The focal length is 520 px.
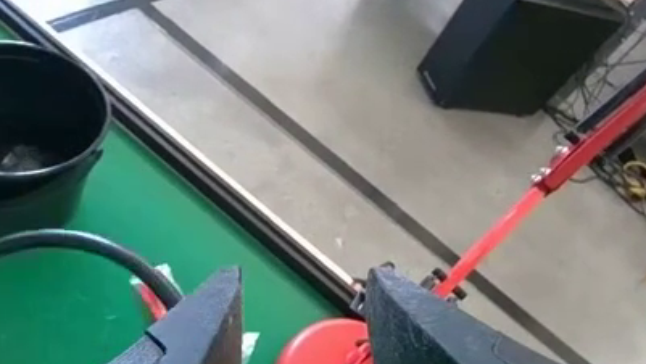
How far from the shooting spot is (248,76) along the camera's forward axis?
80.03 inches

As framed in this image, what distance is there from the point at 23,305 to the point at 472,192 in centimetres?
191.3

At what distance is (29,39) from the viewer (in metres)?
0.579

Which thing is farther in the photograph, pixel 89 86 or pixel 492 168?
pixel 492 168

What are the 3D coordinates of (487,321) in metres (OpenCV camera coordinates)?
(0.523, 0.450, 1.729)

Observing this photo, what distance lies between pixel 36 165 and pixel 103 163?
0.237ft

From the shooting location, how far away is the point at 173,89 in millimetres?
1826

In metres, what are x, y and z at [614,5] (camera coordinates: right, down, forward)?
(1.192, -0.724, 2.323)

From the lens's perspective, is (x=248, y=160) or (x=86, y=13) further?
(x=86, y=13)

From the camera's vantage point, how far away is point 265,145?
182.8 cm

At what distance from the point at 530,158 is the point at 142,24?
1750mm

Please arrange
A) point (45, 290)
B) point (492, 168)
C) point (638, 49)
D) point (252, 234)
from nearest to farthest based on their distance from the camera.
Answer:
point (45, 290) < point (252, 234) < point (492, 168) < point (638, 49)

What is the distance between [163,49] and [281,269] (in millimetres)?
1625

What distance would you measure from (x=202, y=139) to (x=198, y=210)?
4.053ft

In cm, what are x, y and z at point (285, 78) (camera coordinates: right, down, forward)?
(-15.4, -41.3, 211.7)

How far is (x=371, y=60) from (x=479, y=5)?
1.660ft

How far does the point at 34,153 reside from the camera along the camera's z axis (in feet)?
1.566

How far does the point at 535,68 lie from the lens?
2362 millimetres

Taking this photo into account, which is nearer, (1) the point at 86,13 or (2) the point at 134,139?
(2) the point at 134,139

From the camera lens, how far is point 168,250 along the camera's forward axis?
48.9 centimetres

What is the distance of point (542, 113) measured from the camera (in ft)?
8.976

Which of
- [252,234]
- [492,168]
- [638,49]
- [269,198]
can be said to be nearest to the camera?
[252,234]

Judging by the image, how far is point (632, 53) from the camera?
3.163 meters
